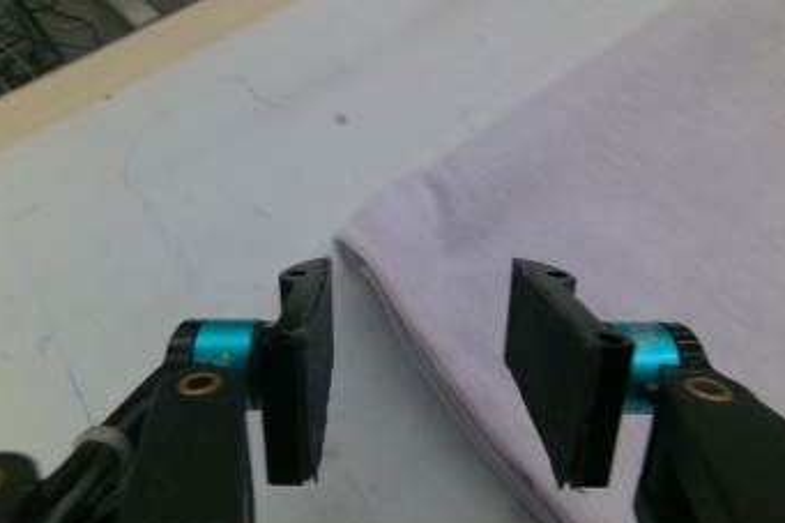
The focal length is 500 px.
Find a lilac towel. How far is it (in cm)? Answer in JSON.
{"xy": [666, 178], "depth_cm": 19.3}
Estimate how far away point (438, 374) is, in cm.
16.3
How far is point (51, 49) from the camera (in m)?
1.30
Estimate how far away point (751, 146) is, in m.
0.20
